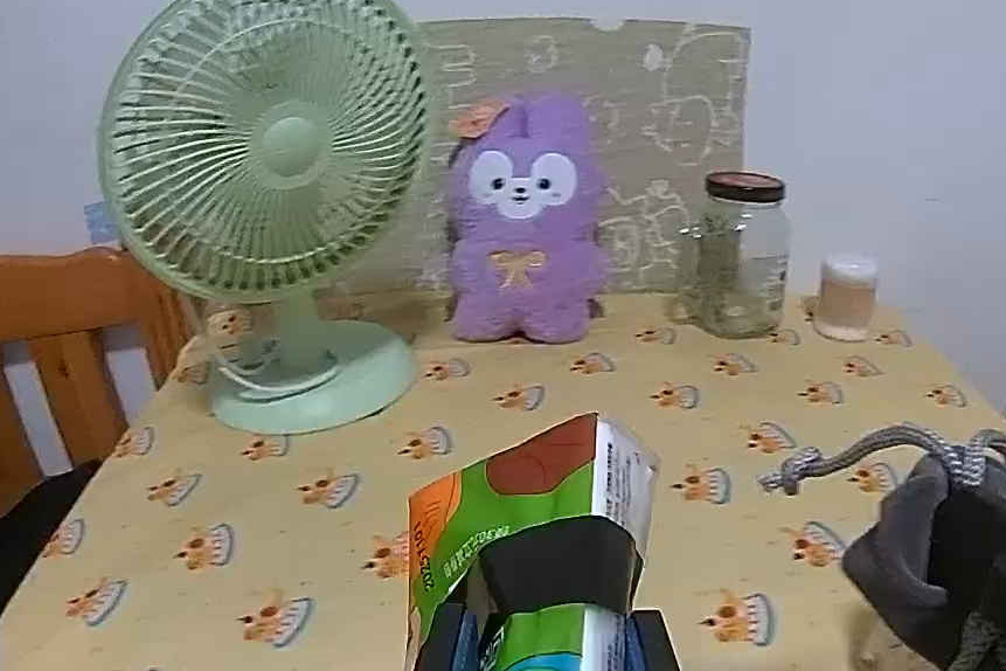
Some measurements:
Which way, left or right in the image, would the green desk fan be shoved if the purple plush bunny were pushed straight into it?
left

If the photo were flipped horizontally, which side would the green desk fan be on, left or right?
right

